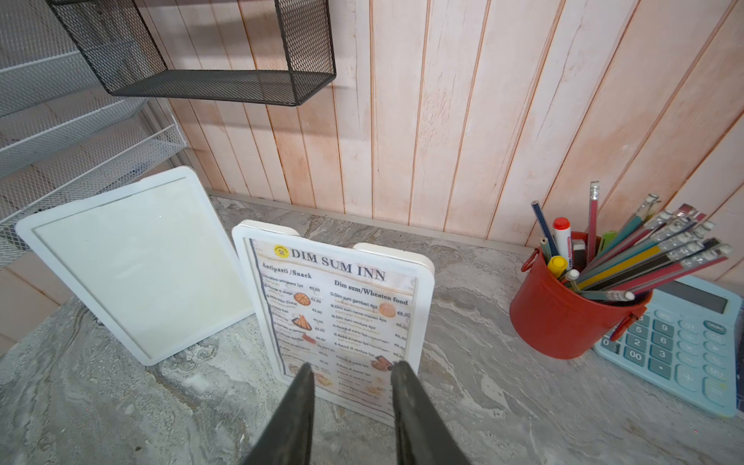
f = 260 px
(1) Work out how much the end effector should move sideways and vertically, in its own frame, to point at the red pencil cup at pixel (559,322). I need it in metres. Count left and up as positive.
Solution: [-0.225, -0.128]
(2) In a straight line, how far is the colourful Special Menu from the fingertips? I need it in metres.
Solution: 0.133
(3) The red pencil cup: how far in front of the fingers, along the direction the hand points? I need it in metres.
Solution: 0.156
